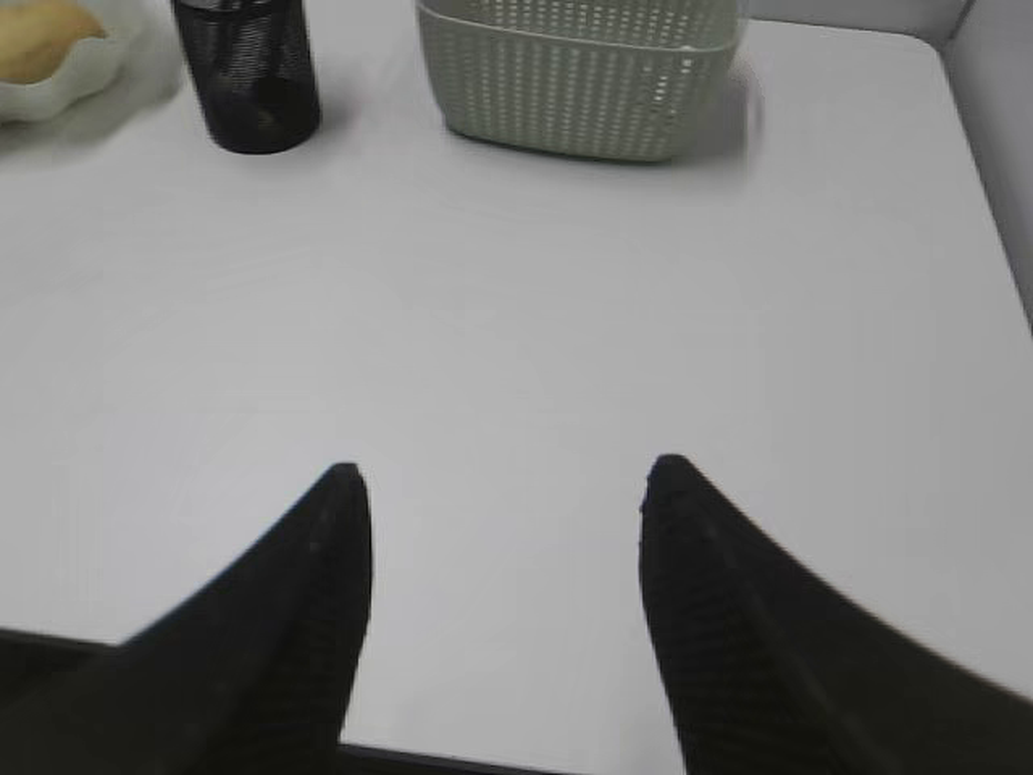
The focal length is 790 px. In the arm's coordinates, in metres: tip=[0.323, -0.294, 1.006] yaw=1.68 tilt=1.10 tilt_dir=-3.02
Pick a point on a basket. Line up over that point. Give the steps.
Basket: pixel (573, 73)
Going straight down, the gripper lands: below the picture
Gap right in the picture ~ 0.039 m
Gap up in the picture ~ 0.364 m
Picture right, in the arm's axes = (cos(yaw), sin(yaw)) = (cos(1.68), sin(1.68)) = (-0.109, 0.994)
Picture up, in the arm's axes = (-sin(yaw), cos(yaw)) = (-0.994, -0.109)
Move = gap right * picture right + gap up * picture up = 0.039 * (-0.109, 0.994) + 0.364 * (-0.994, -0.109) = (-0.366, -0.001) m
Target = tip + move = (0.323, -0.294) + (-0.366, -0.001) = (-0.043, -0.295) m
Length of the move = sqrt((-0.366)**2 + (-0.001)**2) = 0.366 m
Lined up to begin with (within 0.02 m)? 0.366 >= 0.02, so no
